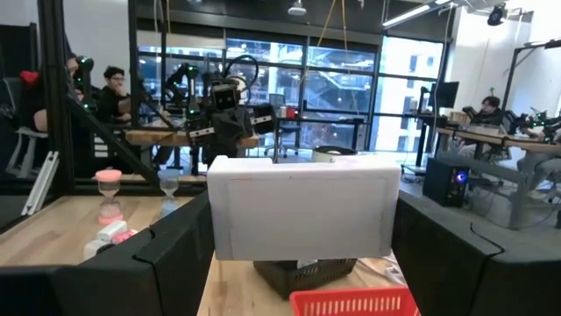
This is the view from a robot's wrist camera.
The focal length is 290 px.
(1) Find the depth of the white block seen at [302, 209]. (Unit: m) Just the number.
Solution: 0.11
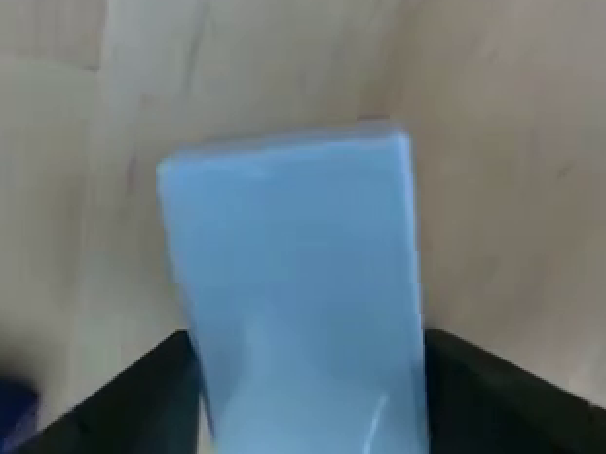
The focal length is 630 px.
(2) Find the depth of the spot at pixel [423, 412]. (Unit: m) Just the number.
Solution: 0.10
